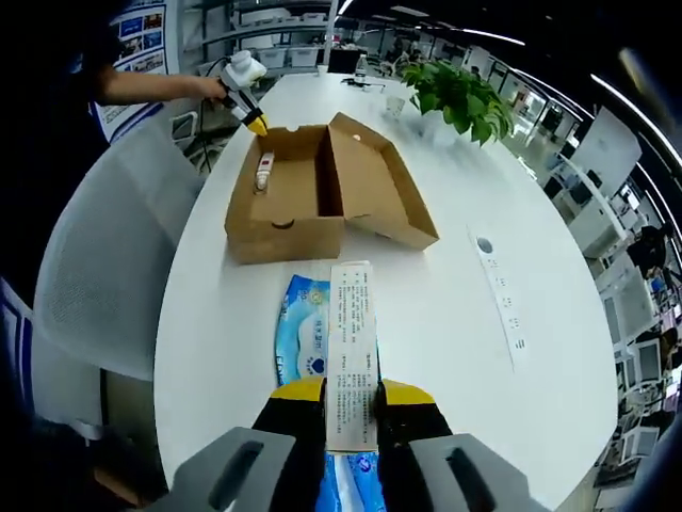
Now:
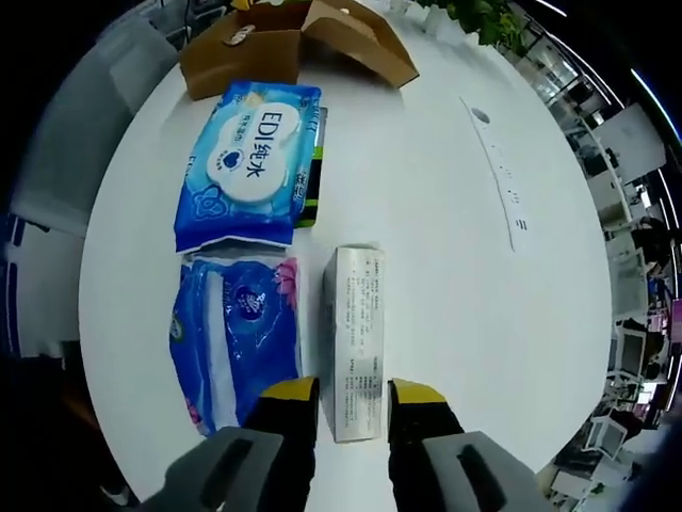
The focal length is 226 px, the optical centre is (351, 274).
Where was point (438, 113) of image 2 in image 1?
[453, 264]
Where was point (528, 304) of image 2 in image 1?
[526, 402]
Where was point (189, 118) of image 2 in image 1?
[245, 289]
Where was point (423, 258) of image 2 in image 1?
[450, 403]
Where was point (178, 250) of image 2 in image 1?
hidden
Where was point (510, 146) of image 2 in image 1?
[511, 267]
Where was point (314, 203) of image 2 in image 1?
hidden
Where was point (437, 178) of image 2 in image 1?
[457, 338]
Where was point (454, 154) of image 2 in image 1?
[468, 306]
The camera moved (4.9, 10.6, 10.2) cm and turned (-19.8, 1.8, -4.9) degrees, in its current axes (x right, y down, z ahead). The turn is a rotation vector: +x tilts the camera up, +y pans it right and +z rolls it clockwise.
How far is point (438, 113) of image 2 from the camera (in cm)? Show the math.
Match in image 1: (453, 264)
Lens distortion: too large to triangulate
Estimated depth: about 24.8 cm
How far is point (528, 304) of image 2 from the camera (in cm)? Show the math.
Match in image 1: (526, 402)
Lens distortion: too large to triangulate
Estimated depth: about 22.5 cm
